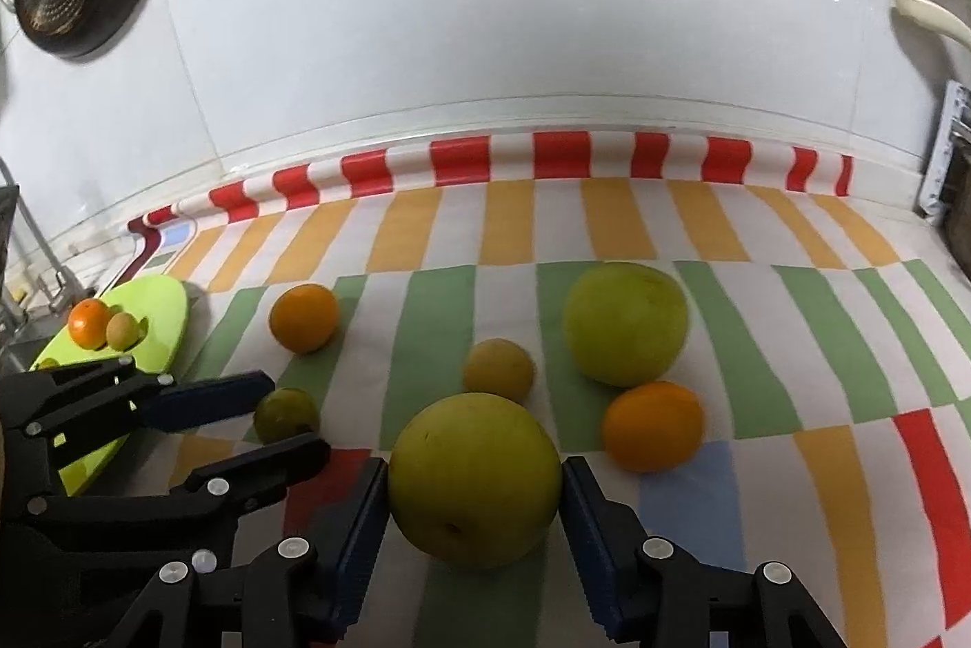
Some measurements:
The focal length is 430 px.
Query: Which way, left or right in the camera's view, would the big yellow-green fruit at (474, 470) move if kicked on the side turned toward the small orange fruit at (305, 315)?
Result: Right.
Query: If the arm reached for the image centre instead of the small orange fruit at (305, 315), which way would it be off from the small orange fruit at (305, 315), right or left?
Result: Right.
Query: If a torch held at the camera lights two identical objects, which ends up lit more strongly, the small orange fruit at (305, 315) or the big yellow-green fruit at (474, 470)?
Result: The big yellow-green fruit.
